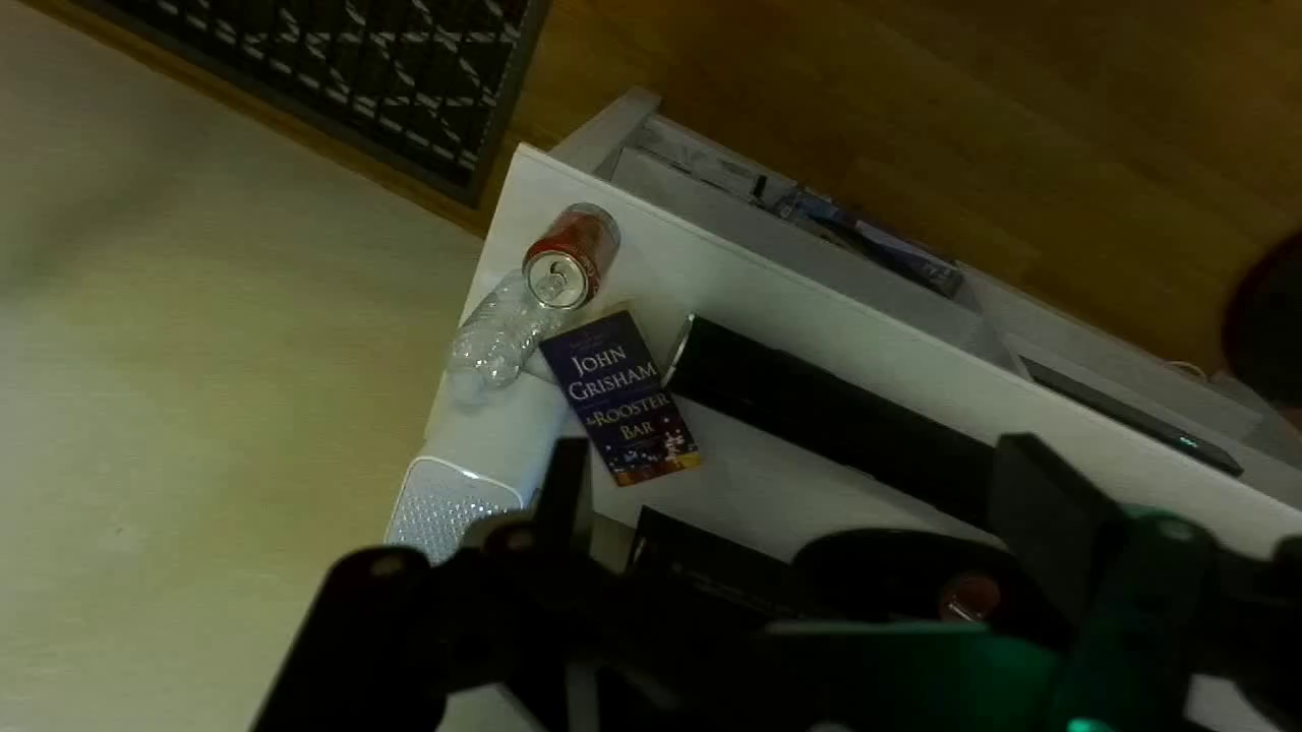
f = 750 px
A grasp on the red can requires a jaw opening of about 61 millimetres.
